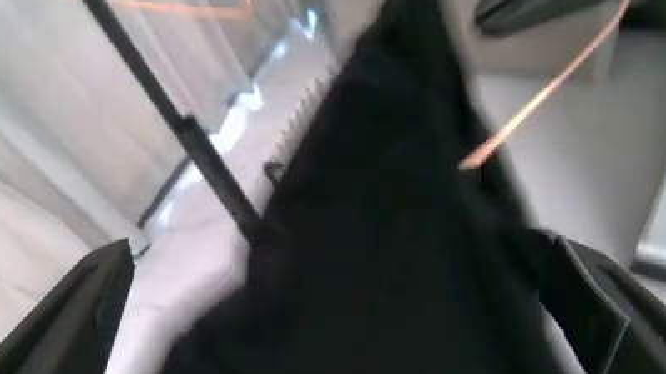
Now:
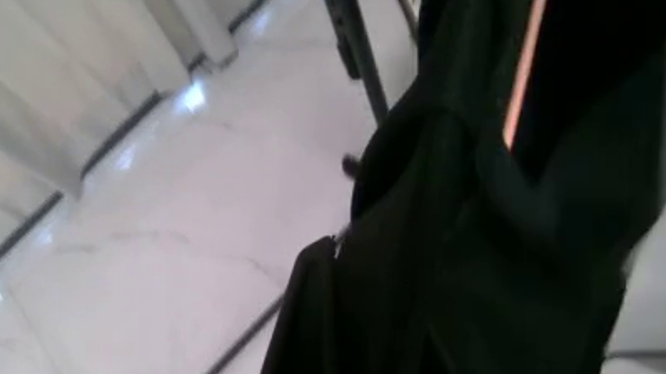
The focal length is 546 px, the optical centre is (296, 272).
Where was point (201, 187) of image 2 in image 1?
[142, 363]
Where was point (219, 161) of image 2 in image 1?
[154, 334]
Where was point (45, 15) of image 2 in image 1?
out of view
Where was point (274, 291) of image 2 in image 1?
out of view
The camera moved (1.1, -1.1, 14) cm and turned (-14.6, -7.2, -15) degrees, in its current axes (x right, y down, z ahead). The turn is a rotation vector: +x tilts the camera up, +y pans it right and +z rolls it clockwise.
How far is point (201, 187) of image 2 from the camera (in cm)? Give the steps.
Same point in image 1: (142, 363)
Lens distortion: small
With the camera's turn undone = (142, 363) rotated by (14.6, 7.2, 15) degrees = (214, 191)
Parallax in x = 214 - 201 = 13 px
Pixels from centre = 214 - 296 = -82 px
Depth = (focal length * move right - pixels from centre * move ahead) / parallax = (546 * 1.1 - (-82) * 14) / 13 = (600.6 - (-1148)) / 13 = 1748.6 / 13 = 134.5 cm
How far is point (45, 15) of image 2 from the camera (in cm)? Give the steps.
Same point in image 1: out of view, so can't triangulate
Depth ~ 120.5 cm
